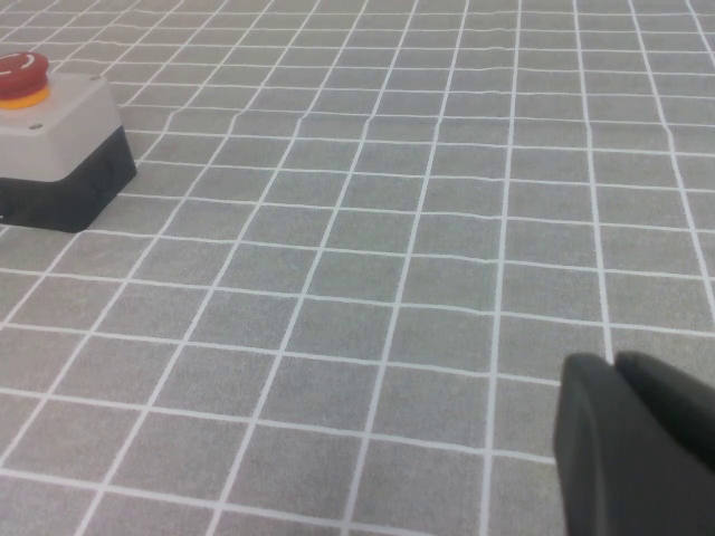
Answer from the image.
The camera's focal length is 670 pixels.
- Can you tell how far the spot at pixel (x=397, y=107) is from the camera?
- 46.2 cm.
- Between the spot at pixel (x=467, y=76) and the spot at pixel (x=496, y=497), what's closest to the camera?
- The spot at pixel (x=496, y=497).
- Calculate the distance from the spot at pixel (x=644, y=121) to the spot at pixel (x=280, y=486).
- 31.9 cm.
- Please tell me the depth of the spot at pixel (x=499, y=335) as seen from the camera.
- 29.5 cm.
